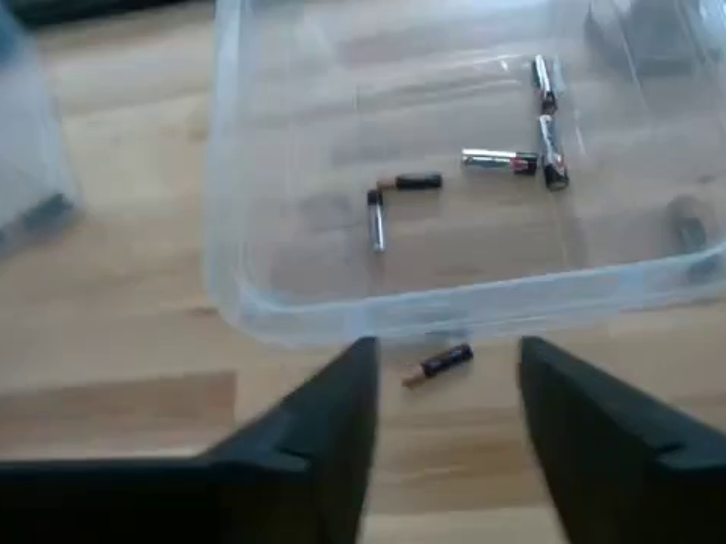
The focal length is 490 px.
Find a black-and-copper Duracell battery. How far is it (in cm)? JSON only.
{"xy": [449, 360], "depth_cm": 29.6}
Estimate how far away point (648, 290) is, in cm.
29.6
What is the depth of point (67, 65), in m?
0.430
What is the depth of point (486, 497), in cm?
27.1
